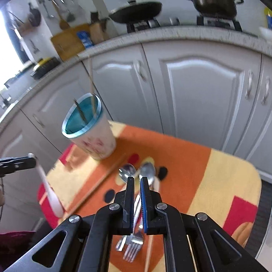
Question: Would you say the fork at 133,249 sits under 9 centimeters away from the camera?
Answer: no

Question: Compare the depth of the surface at 26,114 and the surface at 178,176. Which is farther?
Answer: the surface at 26,114

Question: In terms of distance to the camera, which is greater: the surface at 157,146 or the surface at 187,64?
Answer: the surface at 187,64

Question: How far from the camera would you say the surface at 112,206 is (centimeters)?
Answer: around 7.3 centimeters

Question: Tell me how far it is between the fork at 133,249 and the surface at 170,162. [centimeters]
Answer: around 20.3 centimeters

Question: For this image, determine the depth of the surface at 187,205. [centimeters]
Answer: around 20.7 centimeters

Question: Estimate the camera's range to the surface at 170,162. [centimeters]
Answer: around 28.1 centimeters

Question: need distance the surface at 112,206 to the surface at 157,146
[centimeters]
Answer: around 26.2 centimeters

